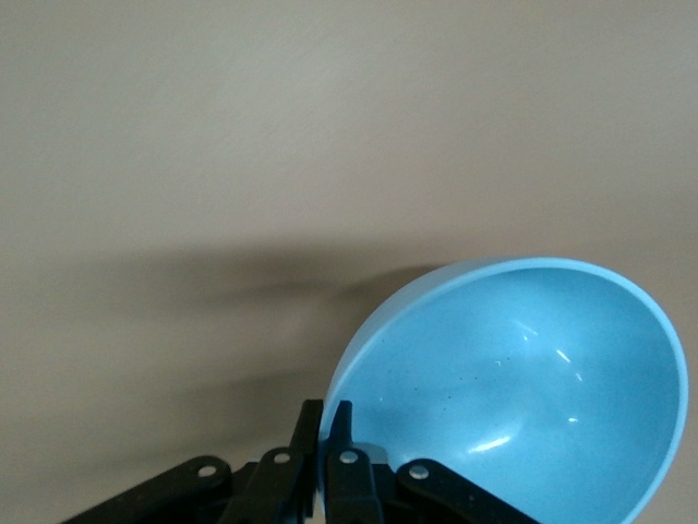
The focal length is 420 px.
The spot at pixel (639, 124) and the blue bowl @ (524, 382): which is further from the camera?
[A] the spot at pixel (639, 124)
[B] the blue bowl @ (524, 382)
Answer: A
